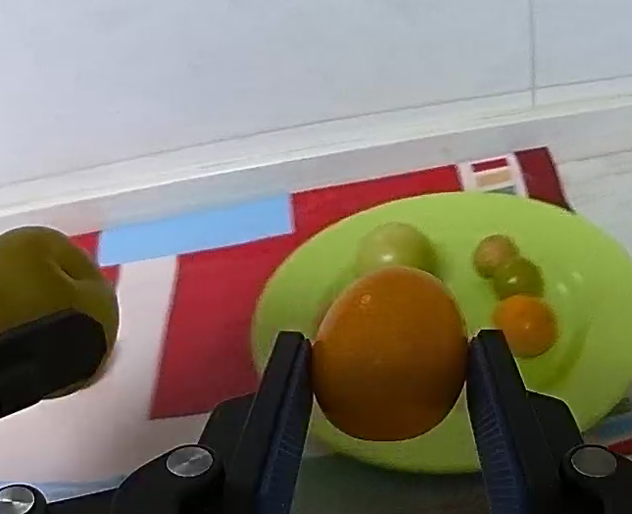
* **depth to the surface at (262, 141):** 0.453 m
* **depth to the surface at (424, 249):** 0.339 m
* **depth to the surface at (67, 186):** 0.467 m
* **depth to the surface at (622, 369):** 0.265 m
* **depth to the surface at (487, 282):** 0.356 m
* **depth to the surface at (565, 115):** 0.433 m
